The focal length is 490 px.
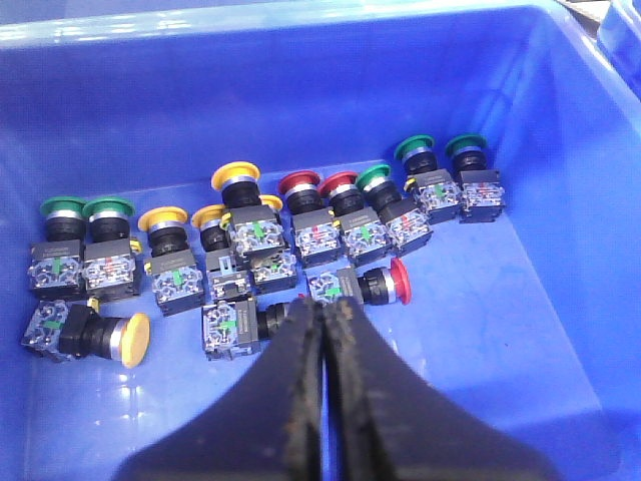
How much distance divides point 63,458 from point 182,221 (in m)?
0.182

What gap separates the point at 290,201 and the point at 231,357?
0.134 metres

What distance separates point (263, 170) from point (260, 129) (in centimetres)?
5.4

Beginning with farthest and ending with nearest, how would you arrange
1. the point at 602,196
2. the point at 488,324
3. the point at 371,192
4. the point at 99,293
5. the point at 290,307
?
the point at 371,192 > the point at 488,324 > the point at 99,293 > the point at 602,196 > the point at 290,307

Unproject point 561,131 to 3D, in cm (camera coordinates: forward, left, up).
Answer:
(36.2, -17.6, 6.3)

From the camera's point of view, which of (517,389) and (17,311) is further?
(517,389)

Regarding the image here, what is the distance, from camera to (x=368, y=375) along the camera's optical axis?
77 mm

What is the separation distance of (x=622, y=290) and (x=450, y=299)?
12.1 centimetres

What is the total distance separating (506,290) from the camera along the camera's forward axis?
40.9 centimetres

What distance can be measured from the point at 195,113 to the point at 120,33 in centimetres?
7.8

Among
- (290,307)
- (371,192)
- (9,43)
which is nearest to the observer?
(290,307)

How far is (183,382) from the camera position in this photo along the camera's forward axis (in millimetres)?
357

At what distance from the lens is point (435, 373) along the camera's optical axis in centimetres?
37.1

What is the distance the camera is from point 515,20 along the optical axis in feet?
1.197

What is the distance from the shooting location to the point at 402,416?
64 mm

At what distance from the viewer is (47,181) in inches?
15.50

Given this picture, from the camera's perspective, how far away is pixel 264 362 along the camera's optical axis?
0.278 ft

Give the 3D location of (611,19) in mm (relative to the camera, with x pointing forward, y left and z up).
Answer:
(383, -225, 154)

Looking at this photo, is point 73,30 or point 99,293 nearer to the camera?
point 73,30

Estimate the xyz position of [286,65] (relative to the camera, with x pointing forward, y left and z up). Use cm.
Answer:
(35.5, 2.5, 11.0)

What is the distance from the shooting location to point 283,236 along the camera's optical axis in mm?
415

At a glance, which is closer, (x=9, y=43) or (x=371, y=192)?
(x=9, y=43)

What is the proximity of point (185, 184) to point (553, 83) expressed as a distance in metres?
0.309
